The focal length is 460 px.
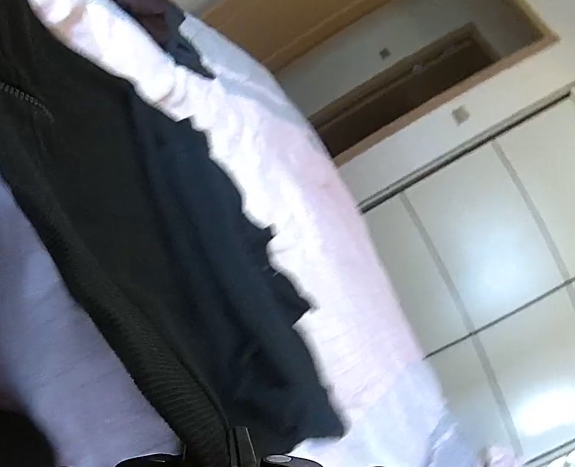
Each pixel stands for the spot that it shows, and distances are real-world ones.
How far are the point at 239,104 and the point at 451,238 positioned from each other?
164.2 cm

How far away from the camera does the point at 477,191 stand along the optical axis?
2274 millimetres

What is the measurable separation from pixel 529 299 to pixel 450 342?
0.48 metres

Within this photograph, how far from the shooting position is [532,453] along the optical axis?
1999mm

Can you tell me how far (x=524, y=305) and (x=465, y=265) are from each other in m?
0.37

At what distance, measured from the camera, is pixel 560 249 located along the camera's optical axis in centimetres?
208.7

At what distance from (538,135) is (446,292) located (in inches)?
39.44

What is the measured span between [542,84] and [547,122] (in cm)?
21.5

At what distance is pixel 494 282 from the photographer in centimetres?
219.3

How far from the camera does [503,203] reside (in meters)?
2.22

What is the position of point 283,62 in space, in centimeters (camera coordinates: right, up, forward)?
(-0.1, 108.5, 278.1)

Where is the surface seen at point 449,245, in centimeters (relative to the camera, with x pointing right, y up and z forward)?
(83.6, -3.7, 229.5)

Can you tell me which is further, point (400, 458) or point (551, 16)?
point (551, 16)

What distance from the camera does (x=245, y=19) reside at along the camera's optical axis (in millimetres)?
2270

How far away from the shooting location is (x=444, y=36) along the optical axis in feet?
8.79

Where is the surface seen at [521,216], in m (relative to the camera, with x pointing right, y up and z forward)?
(1.208, 0.142, 2.180)

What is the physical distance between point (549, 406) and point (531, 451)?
25.9 centimetres

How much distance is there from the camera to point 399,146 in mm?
2413

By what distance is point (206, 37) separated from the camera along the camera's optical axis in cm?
109.4
